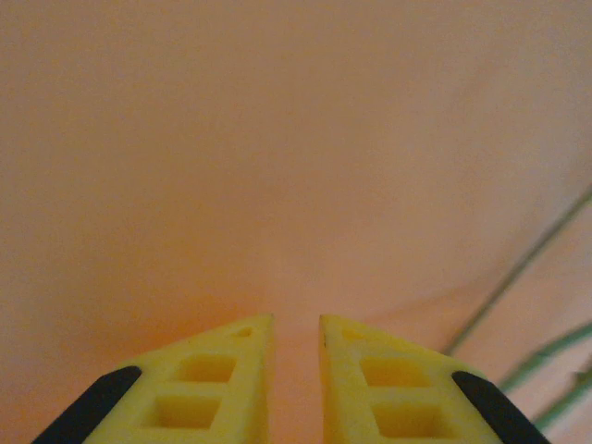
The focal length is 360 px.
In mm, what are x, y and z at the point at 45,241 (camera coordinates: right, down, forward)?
(-66, 6, 95)

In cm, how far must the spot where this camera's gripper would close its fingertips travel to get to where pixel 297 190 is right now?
4.5

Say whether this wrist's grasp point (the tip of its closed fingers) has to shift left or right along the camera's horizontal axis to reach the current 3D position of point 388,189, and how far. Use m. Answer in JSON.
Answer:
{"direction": "right", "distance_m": 0.033}

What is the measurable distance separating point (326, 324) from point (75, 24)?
87 mm

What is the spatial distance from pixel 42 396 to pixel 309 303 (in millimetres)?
92

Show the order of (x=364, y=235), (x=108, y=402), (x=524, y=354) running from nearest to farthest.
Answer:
(x=108, y=402) → (x=364, y=235) → (x=524, y=354)

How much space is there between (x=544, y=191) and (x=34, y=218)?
19.5cm

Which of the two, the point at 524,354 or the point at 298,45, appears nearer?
the point at 298,45

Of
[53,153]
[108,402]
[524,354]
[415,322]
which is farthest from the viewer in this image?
[524,354]

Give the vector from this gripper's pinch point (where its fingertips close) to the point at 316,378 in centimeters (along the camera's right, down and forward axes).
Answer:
(0.9, 4.0, 6.3)

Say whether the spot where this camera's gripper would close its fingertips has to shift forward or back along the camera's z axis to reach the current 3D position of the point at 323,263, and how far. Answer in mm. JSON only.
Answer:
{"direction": "forward", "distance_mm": 37}

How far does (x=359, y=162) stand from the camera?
0.395 ft

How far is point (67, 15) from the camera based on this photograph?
0.078m

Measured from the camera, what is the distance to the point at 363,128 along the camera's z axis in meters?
0.115

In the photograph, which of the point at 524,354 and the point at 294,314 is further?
the point at 524,354

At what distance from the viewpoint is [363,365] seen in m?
0.071

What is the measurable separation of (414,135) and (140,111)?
0.285 ft

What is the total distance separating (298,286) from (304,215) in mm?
28

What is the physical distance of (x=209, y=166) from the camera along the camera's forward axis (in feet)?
0.337

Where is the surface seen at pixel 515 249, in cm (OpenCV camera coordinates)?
(10.7, 1.4, 17.4)

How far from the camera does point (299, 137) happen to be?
10.9cm

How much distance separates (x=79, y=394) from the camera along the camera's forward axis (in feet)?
0.384

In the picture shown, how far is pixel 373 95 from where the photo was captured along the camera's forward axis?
11.2 cm

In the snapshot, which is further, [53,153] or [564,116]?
[564,116]

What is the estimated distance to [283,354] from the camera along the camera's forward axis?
14.4 cm

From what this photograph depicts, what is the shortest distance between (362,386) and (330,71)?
0.083 m

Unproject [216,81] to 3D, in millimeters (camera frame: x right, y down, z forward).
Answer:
(-20, -36, 94)
